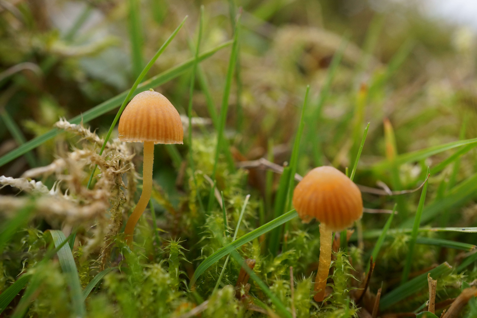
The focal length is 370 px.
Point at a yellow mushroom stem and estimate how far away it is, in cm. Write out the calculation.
Position in the image: (145, 190)
Edges: (129, 243), (153, 142)
Apparent size = √((153 - 129)² + (243 - 142)²) = 104 px
Real size ≈ 1.9 cm
Depth = focal length · real size / apparent size = 370 · 1.9 / 104 = 6.8 cm
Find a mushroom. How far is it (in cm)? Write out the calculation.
Position in the image: (148, 130)
Edges: (129, 242), (155, 92)
Apparent size = √((155 - 129)² + (242 - 92)²) = 152 px
Real size ≈ 2.6 cm
Depth = focal length · real size / apparent size = 370 · 2.6 / 152 = 6.3 cm
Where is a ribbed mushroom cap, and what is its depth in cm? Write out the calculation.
Position in the image: (328, 198)
Edges: (297, 185), (362, 213)
Apparent size = √((362 - 297)² + (213 - 185)²) = 71 px
Real size ≈ 1.1 cm
Depth = focal length · real size / apparent size = 370 · 1.1 / 71 = 5.7 cm
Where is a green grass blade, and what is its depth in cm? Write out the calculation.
Position in the image: (190, 105)
Edges: (201, 210), (202, 4)
Apparent size = √((202 - 201)² + (210 - 4)²) = 206 px
Real size ≈ 4.3 cm
Depth = focal length · real size / apparent size = 370 · 4.3 / 206 = 7.7 cm
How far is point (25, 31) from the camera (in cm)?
10.7
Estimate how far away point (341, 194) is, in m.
0.057
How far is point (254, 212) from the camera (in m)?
0.084
